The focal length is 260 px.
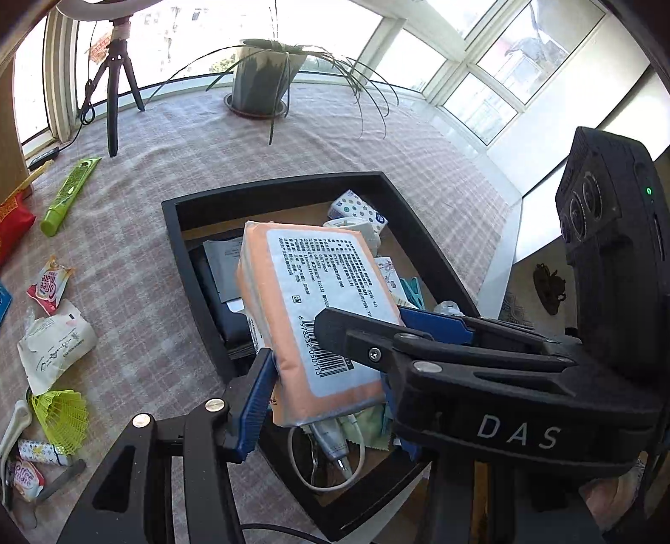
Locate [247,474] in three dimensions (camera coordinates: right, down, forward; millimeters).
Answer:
(-76, 176, 169)

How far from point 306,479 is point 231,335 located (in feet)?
0.458

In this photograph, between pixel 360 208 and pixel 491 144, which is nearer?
pixel 360 208

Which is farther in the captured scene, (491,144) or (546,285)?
(491,144)

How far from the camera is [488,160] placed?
3.522 ft

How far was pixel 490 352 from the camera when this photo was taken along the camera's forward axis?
0.223 ft

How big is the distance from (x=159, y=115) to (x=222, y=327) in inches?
16.81

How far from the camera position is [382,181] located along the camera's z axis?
388 millimetres

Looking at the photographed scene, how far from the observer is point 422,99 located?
1158mm

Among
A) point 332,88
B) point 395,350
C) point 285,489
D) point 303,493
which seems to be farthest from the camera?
point 332,88

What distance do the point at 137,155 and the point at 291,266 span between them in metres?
0.350

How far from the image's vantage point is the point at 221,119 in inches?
15.10

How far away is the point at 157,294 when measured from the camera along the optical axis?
214mm

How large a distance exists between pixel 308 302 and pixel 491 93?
5.162 feet

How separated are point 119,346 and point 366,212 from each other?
334 millimetres

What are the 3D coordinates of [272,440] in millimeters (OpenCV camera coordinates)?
(-45, 122, 157)

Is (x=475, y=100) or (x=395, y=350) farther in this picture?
(x=475, y=100)

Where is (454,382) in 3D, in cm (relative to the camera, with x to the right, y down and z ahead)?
(2.7, 2.4, 5.0)

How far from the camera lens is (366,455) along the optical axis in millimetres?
218

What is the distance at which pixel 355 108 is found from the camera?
2.070 ft

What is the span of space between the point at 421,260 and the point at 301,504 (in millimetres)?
339

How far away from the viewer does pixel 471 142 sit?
111.0 centimetres

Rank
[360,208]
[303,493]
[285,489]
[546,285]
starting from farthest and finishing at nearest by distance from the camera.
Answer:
[546,285], [360,208], [285,489], [303,493]
